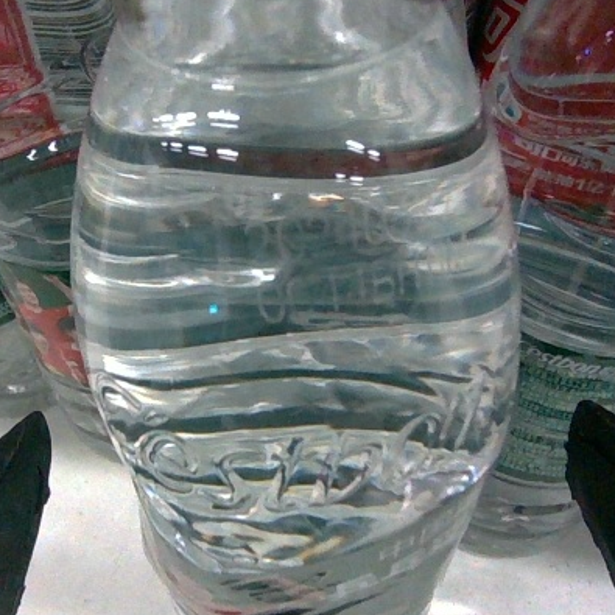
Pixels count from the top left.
State whether the green label seen at column 556, row 379 appears left or right of the gripper. right
Suppose you drive the end effector forward by 2 cm. Would you still come up short of the green label seen at column 556, row 379? yes
